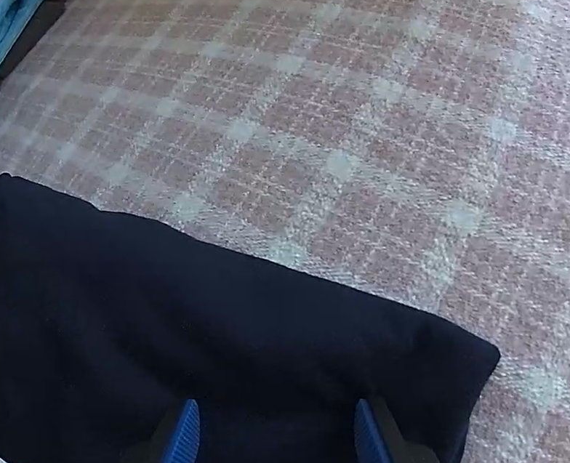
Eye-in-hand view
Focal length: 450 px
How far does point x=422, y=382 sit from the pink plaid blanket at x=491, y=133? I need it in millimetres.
114 mm
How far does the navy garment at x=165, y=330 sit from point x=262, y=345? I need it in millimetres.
44 mm
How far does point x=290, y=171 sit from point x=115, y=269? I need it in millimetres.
89 mm
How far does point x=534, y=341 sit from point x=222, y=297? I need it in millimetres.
116 mm
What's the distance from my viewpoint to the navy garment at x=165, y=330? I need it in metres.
0.167 m
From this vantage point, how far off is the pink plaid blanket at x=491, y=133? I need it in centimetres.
18.0 cm
